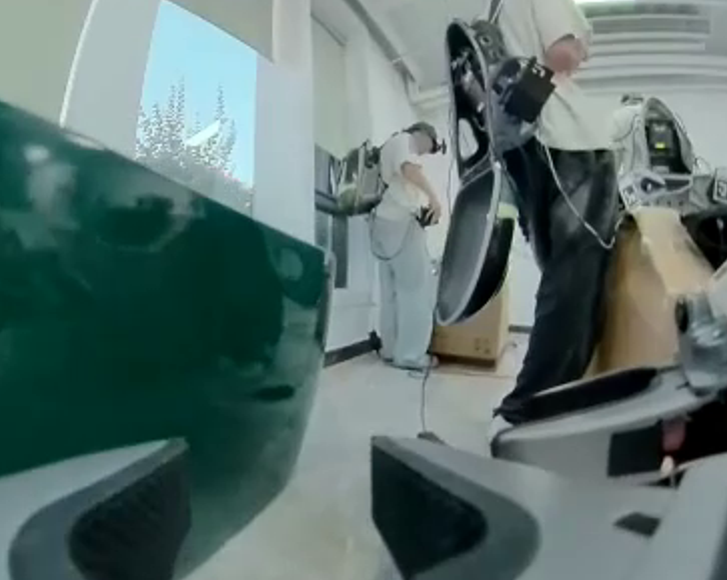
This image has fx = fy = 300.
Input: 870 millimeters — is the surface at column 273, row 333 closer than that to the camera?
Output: Yes.
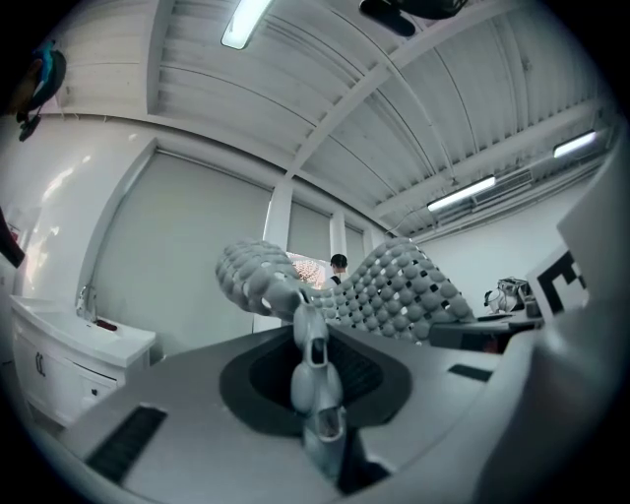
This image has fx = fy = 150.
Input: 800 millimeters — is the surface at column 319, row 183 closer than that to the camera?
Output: No.
